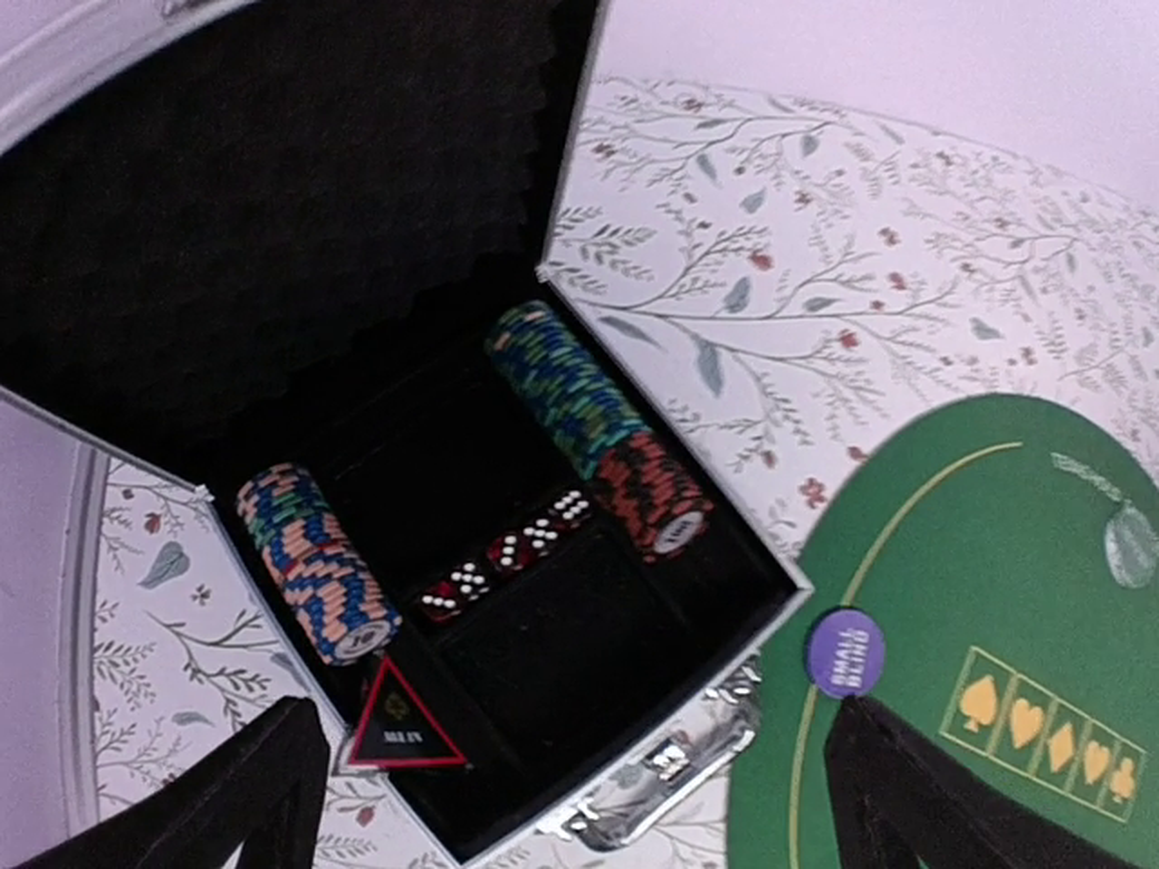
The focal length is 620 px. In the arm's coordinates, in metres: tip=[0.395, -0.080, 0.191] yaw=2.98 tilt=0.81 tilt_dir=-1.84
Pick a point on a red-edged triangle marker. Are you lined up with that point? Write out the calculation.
Red-edged triangle marker: at (401, 734)
Spot straight below the gripper: (533, 681)
Gap right in the picture ≈ -0.057 m
Gap up in the picture ≈ -0.023 m
Picture right, in the arm's axes = (cos(yaw), sin(yaw)) = (cos(2.98), sin(2.98)) = (-0.987, 0.161)
Picture up, in the arm's axes = (-sin(yaw), cos(yaw)) = (-0.161, -0.987)
Move = gap right × picture right + gap up × picture up = -0.057 × (-0.987, 0.161) + (-0.023) × (-0.161, -0.987) = (0.060, 0.014) m
Target = tip + move = (0.395, -0.080) + (0.060, 0.014) = (0.455, -0.066) m
Length of the move = √(0.060² + 0.014²) = 0.062 m
Lined up (within 0.02 m)? 0.062 ≥ 0.02, so no
